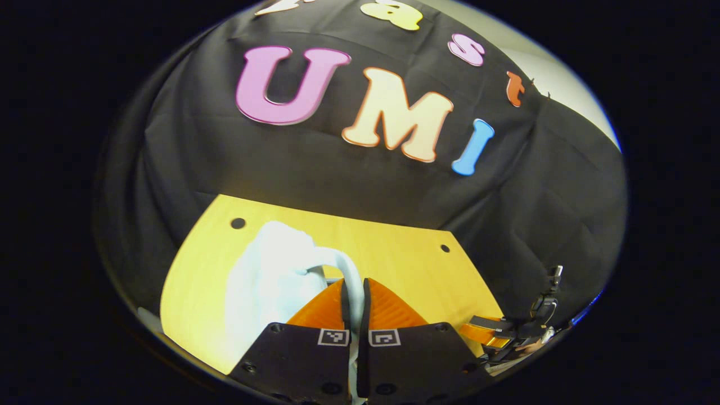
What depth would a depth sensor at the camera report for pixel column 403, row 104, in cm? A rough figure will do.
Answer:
Close to 45cm.
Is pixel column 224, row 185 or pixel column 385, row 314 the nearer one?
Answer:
Pixel column 385, row 314.
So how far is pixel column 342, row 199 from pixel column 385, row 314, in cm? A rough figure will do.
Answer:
Roughly 61cm in a straight line.
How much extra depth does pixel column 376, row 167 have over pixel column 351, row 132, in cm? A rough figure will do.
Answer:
Pixel column 376, row 167 is 10cm farther back.
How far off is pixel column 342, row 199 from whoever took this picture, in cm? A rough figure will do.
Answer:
68cm or so.
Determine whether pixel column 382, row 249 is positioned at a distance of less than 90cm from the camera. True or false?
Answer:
True.
